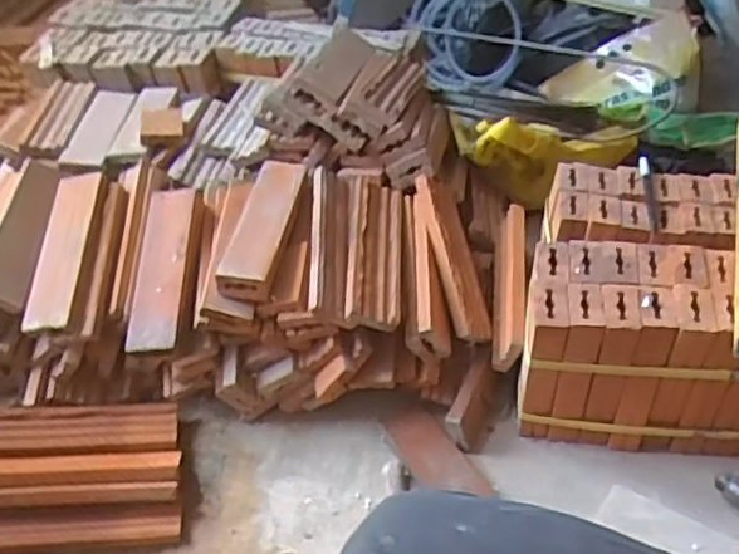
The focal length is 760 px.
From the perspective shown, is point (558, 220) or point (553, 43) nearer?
point (558, 220)

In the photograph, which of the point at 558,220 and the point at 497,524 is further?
the point at 558,220

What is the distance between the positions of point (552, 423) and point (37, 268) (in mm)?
673

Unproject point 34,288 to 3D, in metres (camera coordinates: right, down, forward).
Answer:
(-0.413, 0.015, 0.971)

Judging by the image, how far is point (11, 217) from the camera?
1021 millimetres

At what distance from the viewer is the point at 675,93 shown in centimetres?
128.0

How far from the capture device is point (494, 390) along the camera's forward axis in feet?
3.15

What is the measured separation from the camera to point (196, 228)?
39.82 inches

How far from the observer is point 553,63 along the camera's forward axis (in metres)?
1.35

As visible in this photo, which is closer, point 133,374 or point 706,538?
point 706,538

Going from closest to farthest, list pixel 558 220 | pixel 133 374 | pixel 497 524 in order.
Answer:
pixel 497 524, pixel 558 220, pixel 133 374

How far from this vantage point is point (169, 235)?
0.99 metres

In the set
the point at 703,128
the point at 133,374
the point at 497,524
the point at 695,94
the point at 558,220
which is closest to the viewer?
the point at 497,524

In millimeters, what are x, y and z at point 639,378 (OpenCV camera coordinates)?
(300, 114, 827)

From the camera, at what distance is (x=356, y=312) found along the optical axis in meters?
0.88

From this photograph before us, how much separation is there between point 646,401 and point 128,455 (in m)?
0.63

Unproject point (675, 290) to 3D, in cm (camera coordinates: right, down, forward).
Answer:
(33.0, 1.5, 80.0)

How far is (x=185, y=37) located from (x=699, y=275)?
0.97 m

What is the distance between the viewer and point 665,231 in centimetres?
88.0

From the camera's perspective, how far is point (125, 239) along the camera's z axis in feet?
3.37

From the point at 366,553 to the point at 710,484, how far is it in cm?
56.4

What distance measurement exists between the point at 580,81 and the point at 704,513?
0.81 meters

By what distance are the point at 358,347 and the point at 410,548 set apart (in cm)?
44.4
